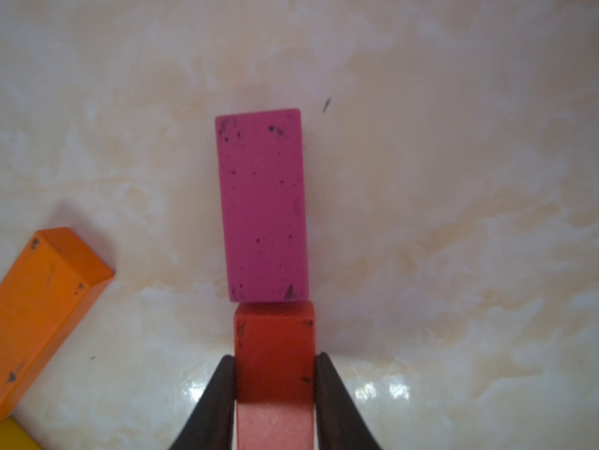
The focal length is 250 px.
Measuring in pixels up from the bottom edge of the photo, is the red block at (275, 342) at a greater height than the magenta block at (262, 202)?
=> No.
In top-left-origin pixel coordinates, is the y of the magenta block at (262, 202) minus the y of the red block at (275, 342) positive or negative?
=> Negative.
